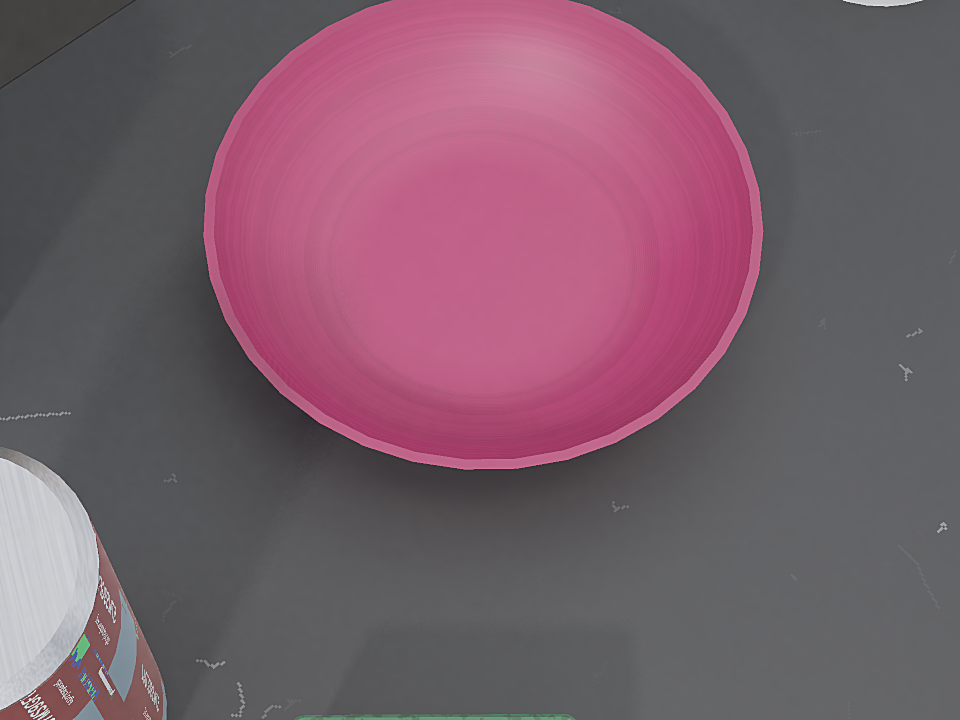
The bowl near (483,230) sits 587 millimeters from the camera.
Ranking the spot at (738,214) and the spot at (8,494) by depth, the farther comes out as the spot at (738,214).
The depth of the spot at (301,243) is 578 millimeters.
By my estimate, the spot at (742,434) is 562 millimeters from the camera.
The photo places the spot at (853,350) at a depth of 575 millimeters.
In camera coordinates, the spot at (469,475) has a depth of 554 millimeters.
The straight-line distance between the spot at (8,494) and the bowl near (483,230) is 212 millimeters.
The spot at (785,593) has a depth from the camera of 540 millimeters.
